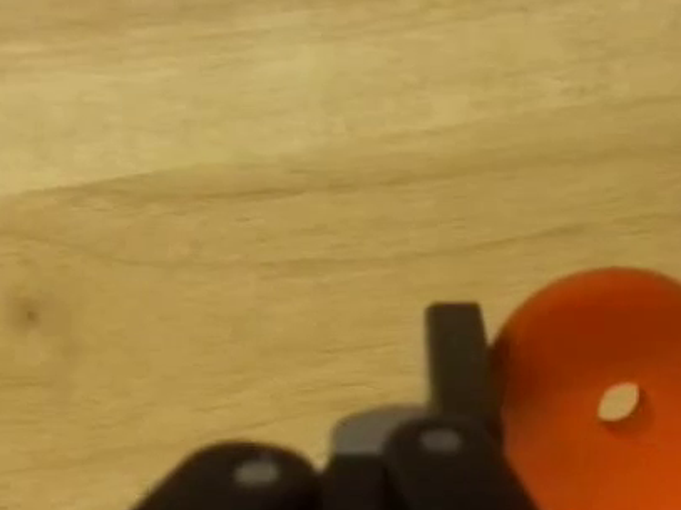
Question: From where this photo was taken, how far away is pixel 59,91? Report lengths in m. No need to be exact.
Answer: 0.33 m

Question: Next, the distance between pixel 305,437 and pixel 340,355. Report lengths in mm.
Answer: 23 mm

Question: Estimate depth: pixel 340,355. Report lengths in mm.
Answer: 317 mm

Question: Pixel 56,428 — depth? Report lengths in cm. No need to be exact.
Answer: 33 cm

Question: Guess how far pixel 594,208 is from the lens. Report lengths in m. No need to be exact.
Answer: 0.31 m

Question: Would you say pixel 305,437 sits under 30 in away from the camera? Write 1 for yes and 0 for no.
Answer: 1

